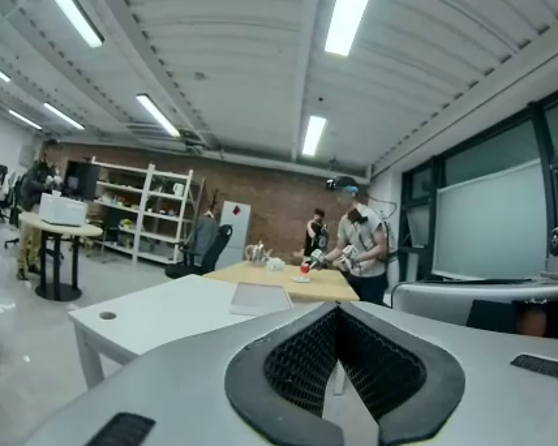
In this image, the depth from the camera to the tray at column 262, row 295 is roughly 39 inches.
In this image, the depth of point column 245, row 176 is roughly 176 inches.
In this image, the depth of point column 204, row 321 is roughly 26 inches.
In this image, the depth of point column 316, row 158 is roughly 168 inches.
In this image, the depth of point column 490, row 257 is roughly 52 inches.
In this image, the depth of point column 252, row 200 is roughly 175 inches.
